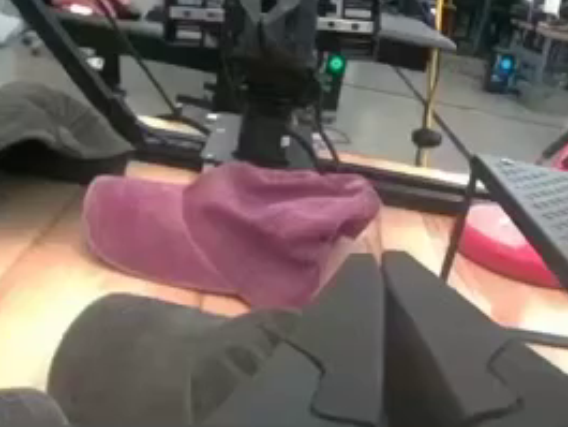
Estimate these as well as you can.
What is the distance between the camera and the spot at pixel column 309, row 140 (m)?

0.770 m.

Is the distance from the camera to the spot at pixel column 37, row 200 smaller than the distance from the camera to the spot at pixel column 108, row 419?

Nope.

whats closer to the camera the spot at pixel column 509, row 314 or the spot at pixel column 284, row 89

The spot at pixel column 509, row 314.

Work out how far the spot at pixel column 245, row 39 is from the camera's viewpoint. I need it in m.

0.534 m.

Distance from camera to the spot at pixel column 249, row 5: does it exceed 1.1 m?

Nope.

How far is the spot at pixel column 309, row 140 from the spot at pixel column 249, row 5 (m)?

0.243 m.

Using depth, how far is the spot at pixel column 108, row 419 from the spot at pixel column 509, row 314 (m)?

0.357 m.

